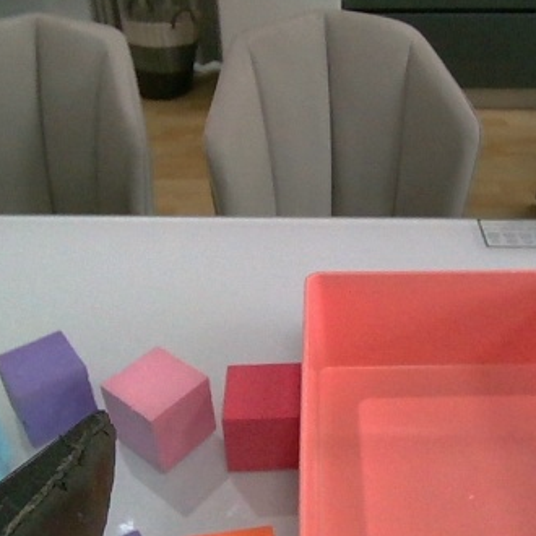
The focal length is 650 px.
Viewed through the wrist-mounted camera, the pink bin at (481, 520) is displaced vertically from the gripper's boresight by 0.331 m down.
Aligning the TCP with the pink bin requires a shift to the right.
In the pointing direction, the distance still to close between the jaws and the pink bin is 0.260 m.
